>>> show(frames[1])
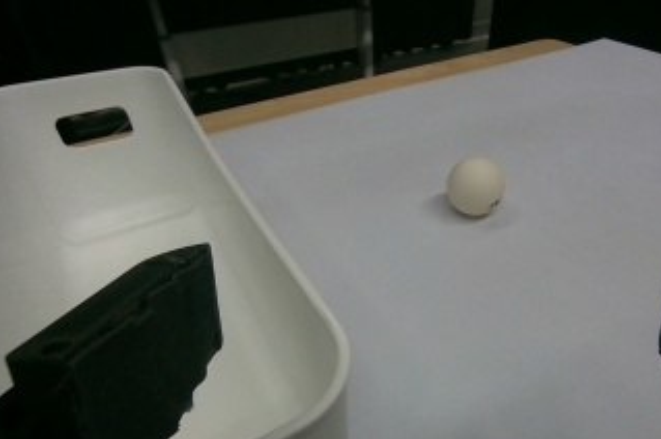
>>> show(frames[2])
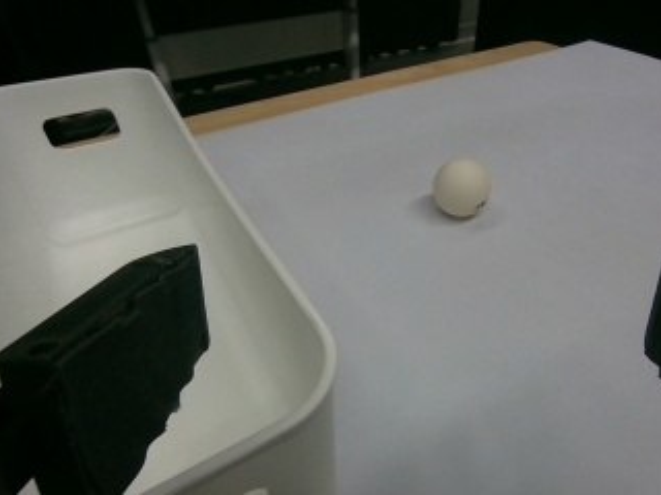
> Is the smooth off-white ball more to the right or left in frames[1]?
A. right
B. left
A
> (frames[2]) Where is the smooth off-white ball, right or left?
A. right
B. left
A
